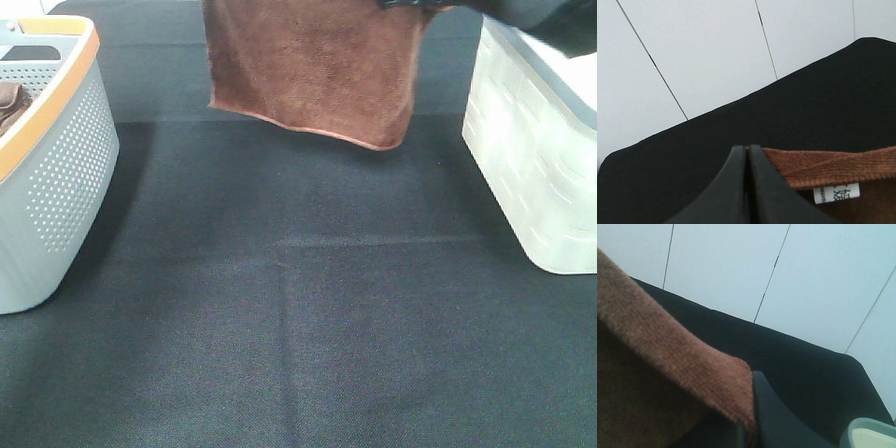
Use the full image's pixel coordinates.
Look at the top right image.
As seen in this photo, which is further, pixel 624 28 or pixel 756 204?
pixel 624 28

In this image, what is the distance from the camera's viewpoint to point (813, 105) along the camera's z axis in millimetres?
747

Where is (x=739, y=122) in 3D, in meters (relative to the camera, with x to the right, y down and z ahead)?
(-0.021, 0.072, 0.796)

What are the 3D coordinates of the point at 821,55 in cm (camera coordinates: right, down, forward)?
(33.0, -19.9, 100.2)

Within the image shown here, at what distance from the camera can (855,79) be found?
780mm

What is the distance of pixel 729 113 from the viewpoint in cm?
85.8

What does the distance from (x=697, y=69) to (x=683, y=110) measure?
16.5 centimetres

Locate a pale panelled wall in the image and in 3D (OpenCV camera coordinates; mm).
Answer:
[714, 51], at (-108, -173, 802)

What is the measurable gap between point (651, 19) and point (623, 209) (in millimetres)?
539

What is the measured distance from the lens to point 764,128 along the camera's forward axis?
0.729 metres

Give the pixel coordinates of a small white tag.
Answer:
(836,192)

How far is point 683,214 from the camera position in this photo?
6.3 centimetres

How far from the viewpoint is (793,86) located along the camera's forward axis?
34.33 inches

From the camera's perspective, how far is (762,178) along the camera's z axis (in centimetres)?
8.5

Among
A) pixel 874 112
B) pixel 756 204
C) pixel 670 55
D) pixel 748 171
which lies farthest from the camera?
pixel 670 55

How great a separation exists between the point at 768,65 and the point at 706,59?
0.253 metres

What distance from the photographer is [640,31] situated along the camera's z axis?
68.5cm

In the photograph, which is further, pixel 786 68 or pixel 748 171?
pixel 786 68

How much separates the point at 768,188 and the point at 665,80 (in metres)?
0.758
